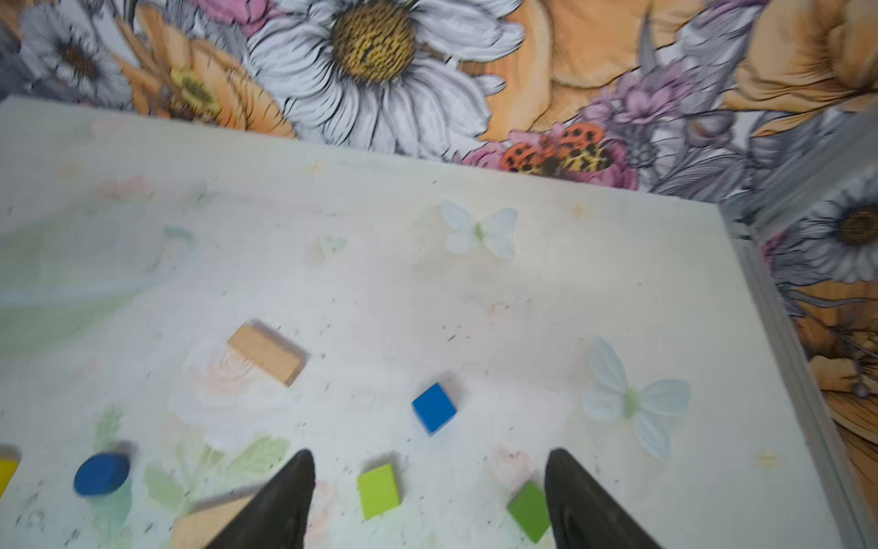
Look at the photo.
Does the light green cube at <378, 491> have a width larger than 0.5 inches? Yes
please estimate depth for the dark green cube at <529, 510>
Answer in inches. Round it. 10 inches
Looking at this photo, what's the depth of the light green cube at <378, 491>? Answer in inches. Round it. 10 inches
